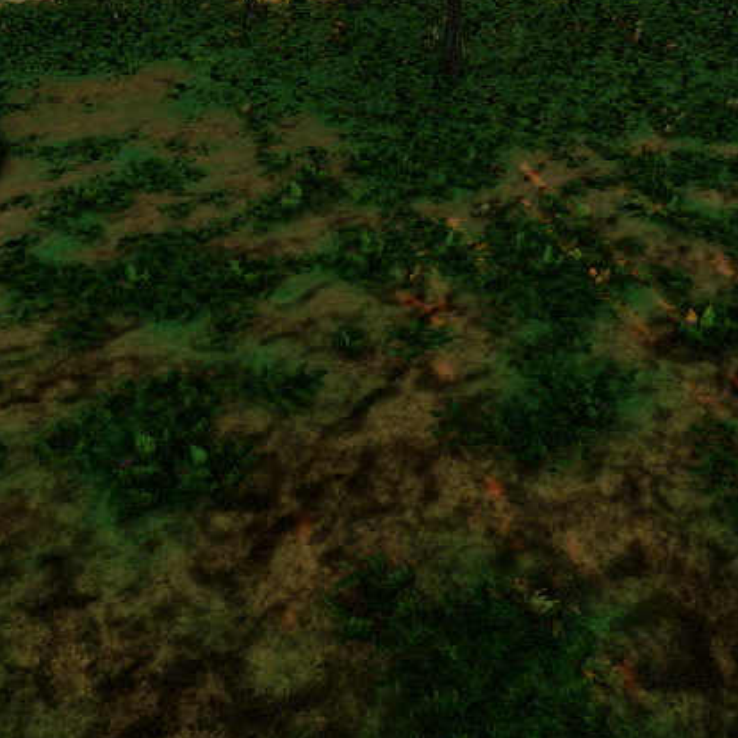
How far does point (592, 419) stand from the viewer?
21.8ft

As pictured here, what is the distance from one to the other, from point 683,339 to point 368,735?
630 centimetres

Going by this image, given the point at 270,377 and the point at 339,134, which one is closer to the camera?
the point at 270,377

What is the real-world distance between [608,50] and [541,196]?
9474mm

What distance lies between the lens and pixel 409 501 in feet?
20.3

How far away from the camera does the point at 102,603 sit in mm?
5465

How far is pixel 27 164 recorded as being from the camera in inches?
563

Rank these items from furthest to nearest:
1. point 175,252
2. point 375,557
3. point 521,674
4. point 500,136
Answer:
point 500,136
point 175,252
point 375,557
point 521,674

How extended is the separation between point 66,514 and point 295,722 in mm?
3268

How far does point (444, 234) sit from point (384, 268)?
1.69 metres

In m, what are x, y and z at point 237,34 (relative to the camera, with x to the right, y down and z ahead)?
(-4.28, -10.96, 18.05)

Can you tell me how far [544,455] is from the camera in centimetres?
639

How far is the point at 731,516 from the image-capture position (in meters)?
5.70

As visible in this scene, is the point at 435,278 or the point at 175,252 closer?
the point at 435,278

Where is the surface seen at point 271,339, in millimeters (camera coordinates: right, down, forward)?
(-1462, -469, 8648)

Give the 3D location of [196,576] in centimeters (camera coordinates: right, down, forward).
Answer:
(-165, 198, 568)

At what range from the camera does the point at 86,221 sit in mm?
12209

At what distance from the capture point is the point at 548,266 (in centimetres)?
933

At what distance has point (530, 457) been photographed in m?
6.44

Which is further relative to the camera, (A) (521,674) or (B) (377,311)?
(B) (377,311)

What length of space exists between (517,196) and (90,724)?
11.2 m

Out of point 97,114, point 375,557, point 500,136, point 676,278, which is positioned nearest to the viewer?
point 375,557

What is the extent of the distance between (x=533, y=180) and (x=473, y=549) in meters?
9.75
